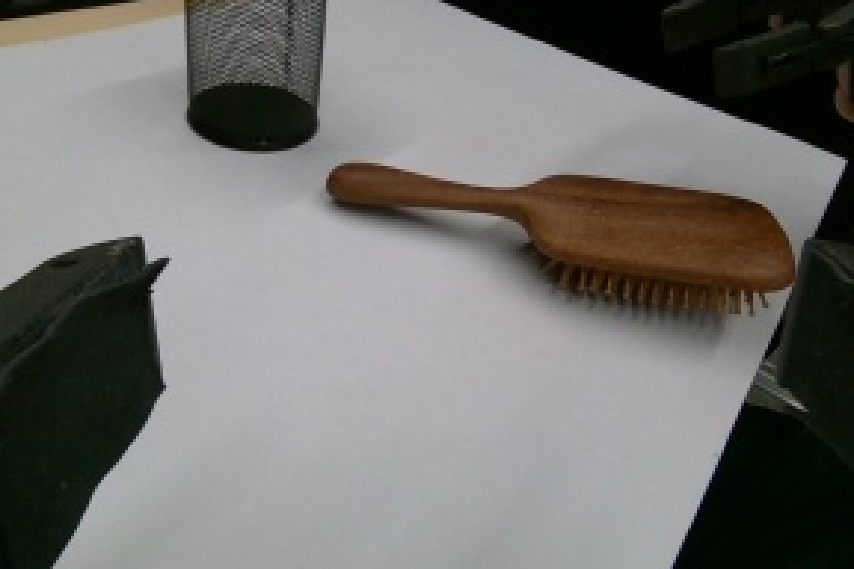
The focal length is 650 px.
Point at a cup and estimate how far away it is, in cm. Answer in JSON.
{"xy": [241, 81], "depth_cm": 36.2}
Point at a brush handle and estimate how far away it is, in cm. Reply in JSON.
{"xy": [372, 185], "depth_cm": 34.6}
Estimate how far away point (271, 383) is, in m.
0.254
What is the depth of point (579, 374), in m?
0.291
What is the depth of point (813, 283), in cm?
8.3
